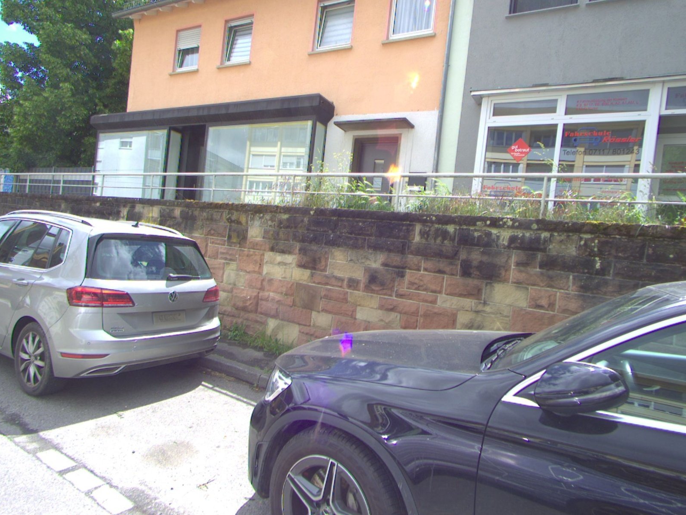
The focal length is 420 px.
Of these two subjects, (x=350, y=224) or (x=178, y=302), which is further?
(x=350, y=224)

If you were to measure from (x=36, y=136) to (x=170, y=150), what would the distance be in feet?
18.1

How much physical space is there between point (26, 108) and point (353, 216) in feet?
47.8

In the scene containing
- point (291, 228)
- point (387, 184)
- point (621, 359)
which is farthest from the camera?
point (387, 184)

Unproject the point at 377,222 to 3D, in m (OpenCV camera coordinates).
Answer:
(0.41, -0.39, 4.86)

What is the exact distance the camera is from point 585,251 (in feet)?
12.2

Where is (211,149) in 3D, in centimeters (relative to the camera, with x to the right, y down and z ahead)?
(-345, -272, 1130)

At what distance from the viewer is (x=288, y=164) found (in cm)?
1033

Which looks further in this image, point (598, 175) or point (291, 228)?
point (291, 228)

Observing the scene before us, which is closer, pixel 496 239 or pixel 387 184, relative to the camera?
pixel 496 239

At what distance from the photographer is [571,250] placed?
12.4ft

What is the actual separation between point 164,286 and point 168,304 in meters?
0.17

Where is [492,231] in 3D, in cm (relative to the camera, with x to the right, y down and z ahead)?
(149, -25, 419)

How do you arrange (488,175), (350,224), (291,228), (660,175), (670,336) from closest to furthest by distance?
1. (670,336)
2. (660,175)
3. (488,175)
4. (350,224)
5. (291,228)

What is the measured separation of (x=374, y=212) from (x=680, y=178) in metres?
2.84

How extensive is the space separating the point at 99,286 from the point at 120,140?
1150 centimetres

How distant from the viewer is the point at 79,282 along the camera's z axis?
3.59 meters

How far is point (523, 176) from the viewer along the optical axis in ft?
13.6

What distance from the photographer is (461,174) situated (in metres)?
4.51

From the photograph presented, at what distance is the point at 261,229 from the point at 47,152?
50.2ft

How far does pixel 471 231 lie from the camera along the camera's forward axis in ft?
14.0

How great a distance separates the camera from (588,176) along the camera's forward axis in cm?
387

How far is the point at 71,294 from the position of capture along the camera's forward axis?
3625mm
